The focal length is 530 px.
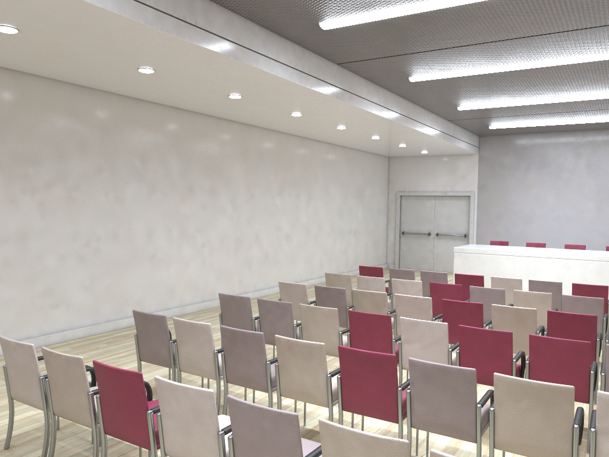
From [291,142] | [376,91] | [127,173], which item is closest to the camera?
[127,173]

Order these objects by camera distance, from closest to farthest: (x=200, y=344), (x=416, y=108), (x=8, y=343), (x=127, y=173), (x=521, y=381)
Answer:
(x=521, y=381)
(x=8, y=343)
(x=200, y=344)
(x=127, y=173)
(x=416, y=108)

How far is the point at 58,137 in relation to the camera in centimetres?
705

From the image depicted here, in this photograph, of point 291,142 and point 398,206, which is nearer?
point 291,142

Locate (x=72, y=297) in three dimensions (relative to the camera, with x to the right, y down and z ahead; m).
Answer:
(-3.21, 0.95, 7.32)

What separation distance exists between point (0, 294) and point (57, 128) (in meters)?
2.26

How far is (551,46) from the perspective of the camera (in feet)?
22.1

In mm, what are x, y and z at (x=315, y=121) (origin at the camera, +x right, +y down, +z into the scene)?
(206, -2023, 9895)

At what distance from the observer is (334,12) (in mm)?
5732

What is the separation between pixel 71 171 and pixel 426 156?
441 inches

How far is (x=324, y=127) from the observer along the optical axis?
10602 millimetres

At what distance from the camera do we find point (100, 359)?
637 centimetres

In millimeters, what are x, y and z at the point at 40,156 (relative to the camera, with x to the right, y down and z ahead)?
(-3423, -944, 6845)

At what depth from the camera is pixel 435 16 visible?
228 inches

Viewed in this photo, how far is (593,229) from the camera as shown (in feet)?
44.9

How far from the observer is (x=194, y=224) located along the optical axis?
9.30 meters

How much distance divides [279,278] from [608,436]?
895 cm

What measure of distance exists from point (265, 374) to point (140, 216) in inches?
190

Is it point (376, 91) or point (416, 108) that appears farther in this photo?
point (416, 108)

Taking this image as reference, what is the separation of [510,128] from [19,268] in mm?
11725

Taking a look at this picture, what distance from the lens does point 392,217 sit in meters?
16.6

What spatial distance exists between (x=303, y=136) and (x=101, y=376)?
937 cm
